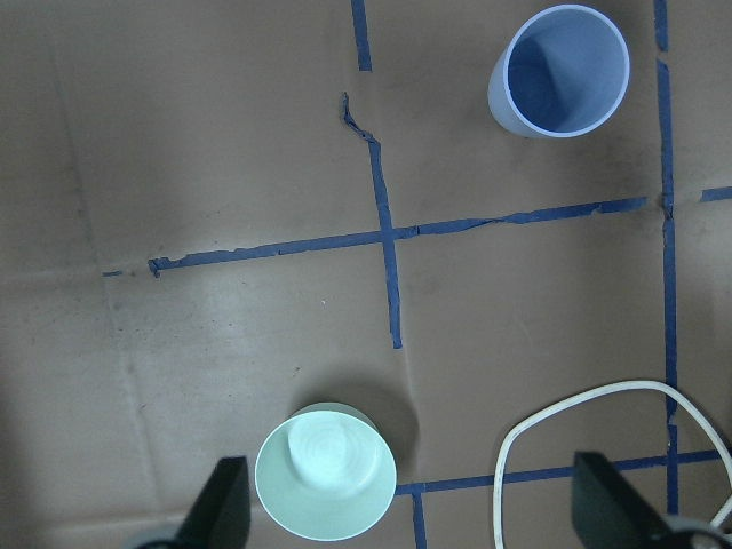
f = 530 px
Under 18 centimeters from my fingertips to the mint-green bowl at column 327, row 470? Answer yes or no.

No.

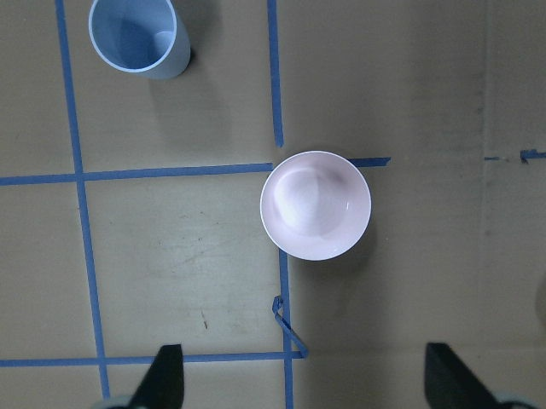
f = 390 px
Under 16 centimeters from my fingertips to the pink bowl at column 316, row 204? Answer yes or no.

No.

